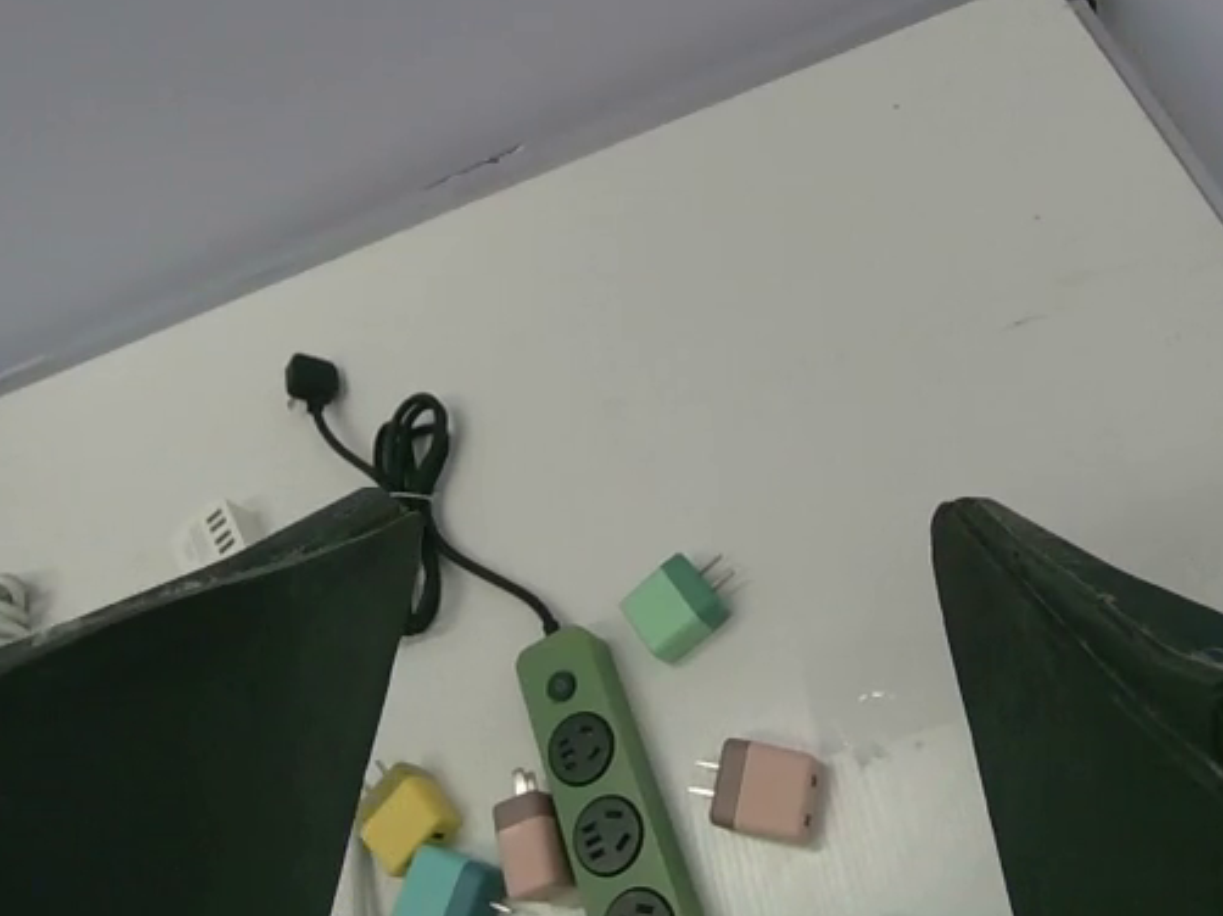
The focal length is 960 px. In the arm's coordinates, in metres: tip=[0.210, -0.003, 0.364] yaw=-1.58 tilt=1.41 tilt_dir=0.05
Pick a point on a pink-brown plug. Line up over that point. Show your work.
Pink-brown plug: at (768, 790)
Going straight down, the gripper lands at: (944, 795)
Offset right in the picture ≈ -0.079 m
Offset up in the picture ≈ 0.002 m
Picture right, in the arm's axes = (cos(yaw), sin(yaw)) = (cos(-1.58), sin(-1.58)) = (-0.009, -1.000)
Picture up, in the arm's axes = (-sin(yaw), cos(yaw)) = (1.000, -0.009)
Move = offset right * picture right + offset up * picture up = -0.079 * (-0.009, -1.000) + 0.002 * (1.000, -0.009) = (0.003, 0.079) m
New position = tip + move = (0.210, -0.003) + (0.003, 0.079) = (0.213, 0.076) m
Distance to move = sqrt(0.003^2 + 0.079^2) = 0.079 m
Already lined up (within 0.02 m)? 0.079 >= 0.02, so no
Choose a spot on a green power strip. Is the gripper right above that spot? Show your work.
Green power strip: at (632, 875)
Going straight down, the gripper lands at: (944, 795)
Offset right in the picture ≈ -0.146 m
Offset up in the picture ≈ -0.033 m
Picture right, in the arm's axes = (cos(yaw), sin(yaw)) = (cos(-1.58), sin(-1.58)) = (-0.009, -1.000)
Picture up, in the arm's axes = (-sin(yaw), cos(yaw)) = (1.000, -0.009)
Move = offset right * picture right + offset up * picture up = -0.146 * (-0.009, -1.000) + (-0.033) * (1.000, -0.009) = (-0.032, 0.146) m
New position = tip + move = (0.210, -0.003) + (-0.032, 0.146) = (0.178, 0.143) m
Distance to move = sqrt((-0.032)^2 + 0.146^2) = 0.149 m
Lined up (within 0.02 m)? 0.149 >= 0.02, so no
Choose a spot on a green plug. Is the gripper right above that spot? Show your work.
Green plug: at (676, 607)
Going straight down, the gripper lands at: (944, 795)
Offset right in the picture ≈ -0.127 m
Offset up in the picture ≈ 0.096 m
Picture right, in the arm's axes = (cos(yaw), sin(yaw)) = (cos(-1.58), sin(-1.58)) = (-0.009, -1.000)
Picture up, in the arm's axes = (-sin(yaw), cos(yaw)) = (1.000, -0.009)
Move = offset right * picture right + offset up * picture up = -0.127 * (-0.009, -1.000) + 0.096 * (1.000, -0.009) = (0.097, 0.126) m
New position = tip + move = (0.210, -0.003) + (0.097, 0.126) = (0.307, 0.123) m
Distance to move = sqrt(0.097^2 + 0.126^2) = 0.159 m
Lined up (within 0.02 m)? 0.159 >= 0.02, so no
